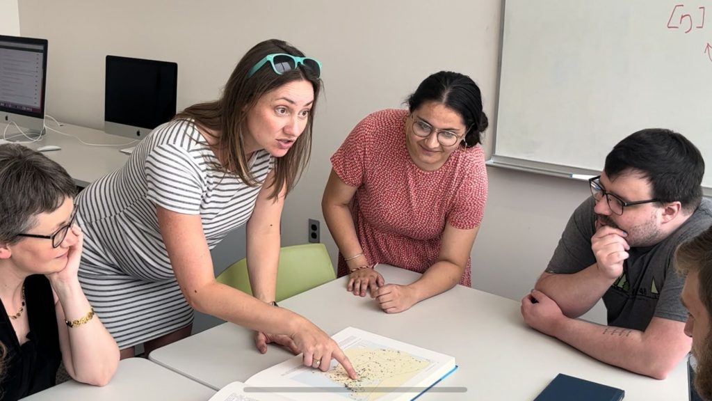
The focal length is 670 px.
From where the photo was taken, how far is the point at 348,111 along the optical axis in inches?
131

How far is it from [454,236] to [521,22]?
42.5 inches

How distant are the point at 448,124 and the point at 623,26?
0.97 m

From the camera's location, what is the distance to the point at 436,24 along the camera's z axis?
2.92 meters

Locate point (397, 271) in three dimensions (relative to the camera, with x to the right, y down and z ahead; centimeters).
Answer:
(14, 23, 219)

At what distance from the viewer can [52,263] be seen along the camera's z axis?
1387 millimetres

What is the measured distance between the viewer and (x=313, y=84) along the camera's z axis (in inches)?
64.0

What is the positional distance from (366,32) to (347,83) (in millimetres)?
269

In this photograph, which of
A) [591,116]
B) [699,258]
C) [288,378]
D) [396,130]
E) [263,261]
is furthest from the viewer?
[591,116]

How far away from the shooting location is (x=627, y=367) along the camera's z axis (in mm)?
1524

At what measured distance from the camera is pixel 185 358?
155 centimetres

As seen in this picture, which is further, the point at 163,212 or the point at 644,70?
the point at 644,70

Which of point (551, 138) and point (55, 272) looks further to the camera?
point (551, 138)

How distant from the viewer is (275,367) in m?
1.46

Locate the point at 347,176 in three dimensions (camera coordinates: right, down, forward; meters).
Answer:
(-0.03, -0.08, 2.21)

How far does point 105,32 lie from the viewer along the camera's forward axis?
4273mm

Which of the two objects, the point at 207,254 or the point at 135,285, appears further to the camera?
the point at 135,285

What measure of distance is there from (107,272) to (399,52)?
1.75 metres

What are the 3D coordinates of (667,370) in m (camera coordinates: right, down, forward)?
(0.69, 0.37, 1.48)

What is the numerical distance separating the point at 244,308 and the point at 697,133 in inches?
71.2

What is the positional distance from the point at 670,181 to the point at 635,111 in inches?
38.6

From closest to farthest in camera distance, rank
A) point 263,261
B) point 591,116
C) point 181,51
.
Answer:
point 263,261
point 591,116
point 181,51

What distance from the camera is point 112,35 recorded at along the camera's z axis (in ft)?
13.9
